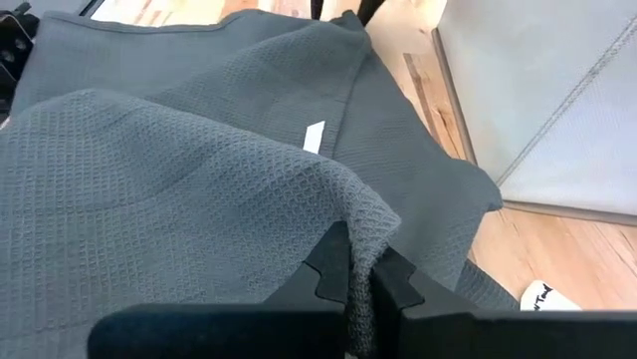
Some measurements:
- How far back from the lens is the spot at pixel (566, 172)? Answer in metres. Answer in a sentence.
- That's 0.226 meters.
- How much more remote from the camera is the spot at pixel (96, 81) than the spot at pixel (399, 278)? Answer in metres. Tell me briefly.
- Around 0.204 meters deeper.
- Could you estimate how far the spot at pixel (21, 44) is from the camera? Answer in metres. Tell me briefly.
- Looks like 0.272 meters.
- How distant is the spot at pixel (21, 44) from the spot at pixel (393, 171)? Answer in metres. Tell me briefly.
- Roughly 0.329 meters.
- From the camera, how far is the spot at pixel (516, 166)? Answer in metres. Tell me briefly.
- 0.230 meters.
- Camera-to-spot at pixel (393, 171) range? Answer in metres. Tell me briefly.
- 0.250 meters.
